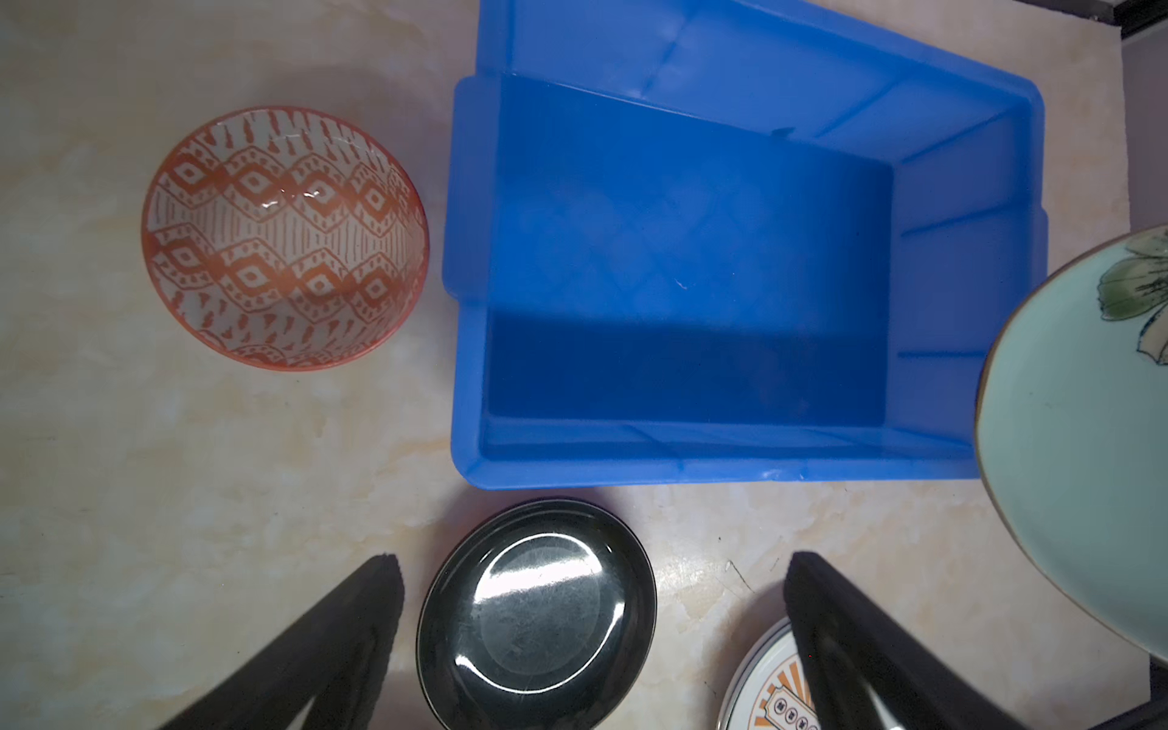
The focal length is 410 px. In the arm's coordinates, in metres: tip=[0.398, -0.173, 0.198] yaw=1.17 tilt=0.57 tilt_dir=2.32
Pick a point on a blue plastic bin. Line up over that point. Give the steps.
Blue plastic bin: pixel (695, 470)
Where the gripper would land: (532, 482)
Error right in the image ≈ 0.082 m
Error up in the image ≈ 0.000 m
Image right, in the arm's axes = (cos(yaw), sin(yaw)) = (cos(1.17), sin(1.17)) = (0.390, 0.921)
Image up, in the arm's axes = (-sin(yaw), cos(yaw)) = (-0.921, 0.390)
Move = error right * image right + error up * image up = 0.082 * (0.390, 0.921) + 0.000 * (-0.921, 0.390) = (0.032, 0.076) m
Goal = tip + move = (0.398, -0.173) + (0.032, 0.076) = (0.430, -0.097) m
Distance to move = sqrt(0.032^2 + 0.076^2) = 0.082 m
Already lined up (within 0.02 m)? 0.082 >= 0.02, so no
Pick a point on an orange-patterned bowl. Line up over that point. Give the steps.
Orange-patterned bowl: pixel (285, 238)
Where the gripper would land: (532, 482)
Error right in the image ≈ -0.128 m
Error up in the image ≈ 0.117 m
Image right, in the arm's axes = (cos(yaw), sin(yaw)) = (cos(1.17), sin(1.17)) = (0.390, 0.921)
Image up, in the arm's axes = (-sin(yaw), cos(yaw)) = (-0.921, 0.390)
Move = error right * image right + error up * image up = -0.128 * (0.390, 0.921) + 0.117 * (-0.921, 0.390) = (-0.158, -0.072) m
Goal = tip + move = (0.398, -0.173) + (-0.158, -0.072) = (0.240, -0.245) m
Distance to move = sqrt((-0.158)^2 + (-0.072)^2) = 0.174 m
Already lined up (within 0.02 m)? 0.174 >= 0.02, so no
